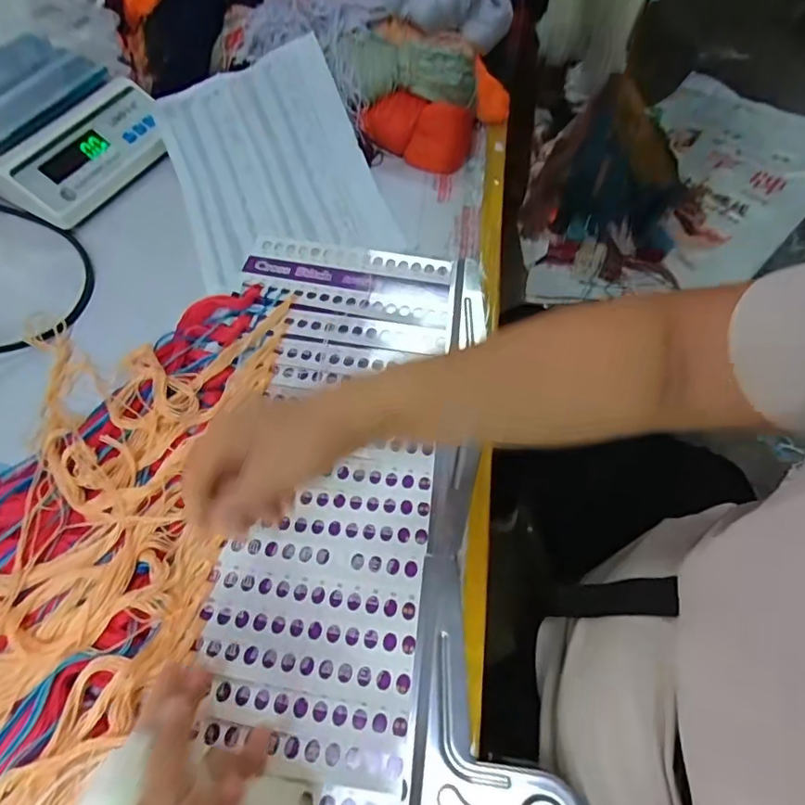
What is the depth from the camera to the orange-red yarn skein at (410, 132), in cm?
60.9
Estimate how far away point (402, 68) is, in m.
0.579
